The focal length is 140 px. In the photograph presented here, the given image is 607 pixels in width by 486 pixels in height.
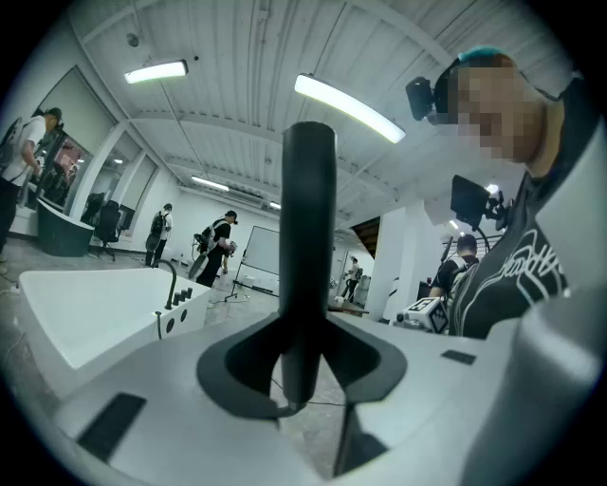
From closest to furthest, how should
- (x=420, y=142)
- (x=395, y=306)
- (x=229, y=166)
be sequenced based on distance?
(x=420, y=142) < (x=395, y=306) < (x=229, y=166)

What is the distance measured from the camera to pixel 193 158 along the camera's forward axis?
8.845ft

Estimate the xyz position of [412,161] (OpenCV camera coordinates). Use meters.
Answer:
(1.516, -1.112, 1.524)

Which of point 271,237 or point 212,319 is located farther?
point 271,237

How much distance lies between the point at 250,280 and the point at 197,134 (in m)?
3.747

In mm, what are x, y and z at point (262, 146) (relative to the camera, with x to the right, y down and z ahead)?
(-671, -1619, 2101)

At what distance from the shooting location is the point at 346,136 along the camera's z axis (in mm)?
1561

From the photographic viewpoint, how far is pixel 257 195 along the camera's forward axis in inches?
155.71

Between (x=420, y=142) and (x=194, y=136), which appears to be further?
(x=194, y=136)

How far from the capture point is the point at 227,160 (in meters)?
2.676

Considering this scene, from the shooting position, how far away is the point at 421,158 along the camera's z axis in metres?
1.388

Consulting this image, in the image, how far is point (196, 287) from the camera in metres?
1.241

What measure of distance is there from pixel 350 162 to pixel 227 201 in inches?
145.05

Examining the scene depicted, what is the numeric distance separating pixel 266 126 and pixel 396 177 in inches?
84.16

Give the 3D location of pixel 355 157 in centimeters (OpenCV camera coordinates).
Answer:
(79.2, -127.4, 187.2)

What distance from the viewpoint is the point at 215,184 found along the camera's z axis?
3199 millimetres

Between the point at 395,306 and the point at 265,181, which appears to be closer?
the point at 395,306

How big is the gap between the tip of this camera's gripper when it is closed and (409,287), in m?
2.145

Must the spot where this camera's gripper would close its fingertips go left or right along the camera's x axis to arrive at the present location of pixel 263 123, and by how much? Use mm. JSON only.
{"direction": "left", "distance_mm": 555}

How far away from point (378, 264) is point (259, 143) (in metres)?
3.091

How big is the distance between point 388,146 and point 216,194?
461.0cm

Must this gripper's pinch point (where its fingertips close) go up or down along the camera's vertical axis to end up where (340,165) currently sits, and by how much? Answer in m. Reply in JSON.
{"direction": "up", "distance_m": 1.228}

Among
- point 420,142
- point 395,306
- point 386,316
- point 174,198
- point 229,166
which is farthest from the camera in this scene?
point 174,198

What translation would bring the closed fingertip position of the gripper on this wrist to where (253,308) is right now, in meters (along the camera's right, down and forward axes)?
(-0.969, 1.254, 2.505)

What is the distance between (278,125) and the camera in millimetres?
1641

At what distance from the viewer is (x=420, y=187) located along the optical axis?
5.894 ft

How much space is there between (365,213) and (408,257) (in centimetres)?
152.7
